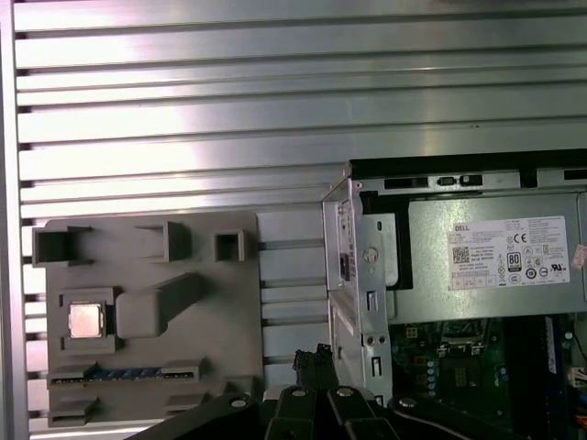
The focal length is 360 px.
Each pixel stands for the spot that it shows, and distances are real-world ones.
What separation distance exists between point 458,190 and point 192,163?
26.9cm

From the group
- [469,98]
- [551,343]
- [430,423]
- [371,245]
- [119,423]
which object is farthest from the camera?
[469,98]

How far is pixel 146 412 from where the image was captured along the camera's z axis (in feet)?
1.20

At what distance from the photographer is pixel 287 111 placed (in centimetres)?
38.8

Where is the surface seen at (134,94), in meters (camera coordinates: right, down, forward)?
(-0.171, -0.139, 0.385)

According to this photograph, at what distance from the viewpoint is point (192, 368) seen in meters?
0.35

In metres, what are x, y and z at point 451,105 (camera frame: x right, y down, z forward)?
(0.172, -0.129, 0.393)

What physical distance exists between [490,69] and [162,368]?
0.47m

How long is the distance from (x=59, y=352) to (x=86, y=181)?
17.5 centimetres

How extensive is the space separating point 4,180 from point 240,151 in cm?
25.2

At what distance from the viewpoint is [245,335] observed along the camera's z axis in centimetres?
37.4

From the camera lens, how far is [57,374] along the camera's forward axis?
1.129 ft

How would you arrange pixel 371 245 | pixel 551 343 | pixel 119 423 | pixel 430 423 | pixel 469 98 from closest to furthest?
pixel 430 423, pixel 371 245, pixel 551 343, pixel 119 423, pixel 469 98

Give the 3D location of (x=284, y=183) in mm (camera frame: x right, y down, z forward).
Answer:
(-10, -43, 385)

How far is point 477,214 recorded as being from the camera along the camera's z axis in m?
0.23

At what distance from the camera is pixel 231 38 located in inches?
15.33

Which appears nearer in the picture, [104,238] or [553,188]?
[553,188]

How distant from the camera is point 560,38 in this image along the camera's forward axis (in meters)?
0.40

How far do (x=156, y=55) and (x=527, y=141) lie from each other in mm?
414

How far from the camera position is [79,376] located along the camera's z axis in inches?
13.51

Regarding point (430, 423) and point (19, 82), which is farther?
point (19, 82)

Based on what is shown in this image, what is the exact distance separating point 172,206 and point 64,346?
17.4 cm
